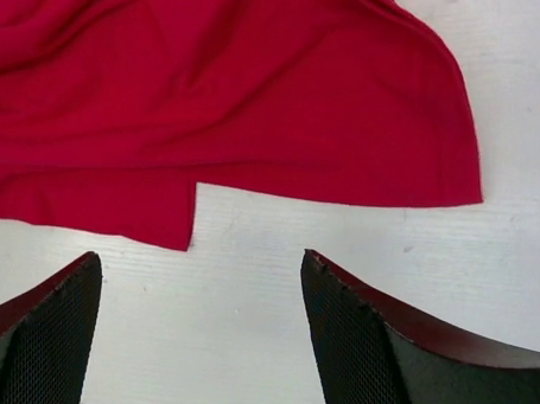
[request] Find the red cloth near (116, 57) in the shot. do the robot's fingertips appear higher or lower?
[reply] lower
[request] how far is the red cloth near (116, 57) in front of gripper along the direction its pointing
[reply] 19.2 cm
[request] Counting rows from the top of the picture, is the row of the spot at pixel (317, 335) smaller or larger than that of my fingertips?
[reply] larger
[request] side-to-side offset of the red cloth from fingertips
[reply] 6.0 cm left
